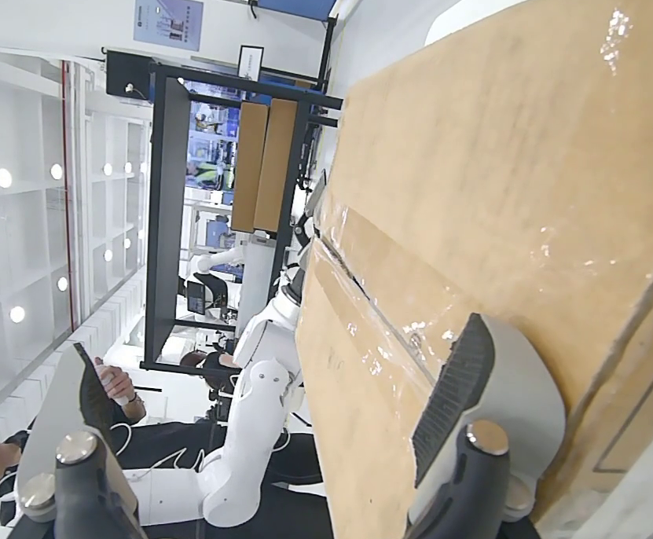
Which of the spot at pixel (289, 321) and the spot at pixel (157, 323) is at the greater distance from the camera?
spot at pixel (157, 323)
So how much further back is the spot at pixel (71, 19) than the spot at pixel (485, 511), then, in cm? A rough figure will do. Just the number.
308
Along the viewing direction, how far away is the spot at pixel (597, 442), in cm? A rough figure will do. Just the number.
9
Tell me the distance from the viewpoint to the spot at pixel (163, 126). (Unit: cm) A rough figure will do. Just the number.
86
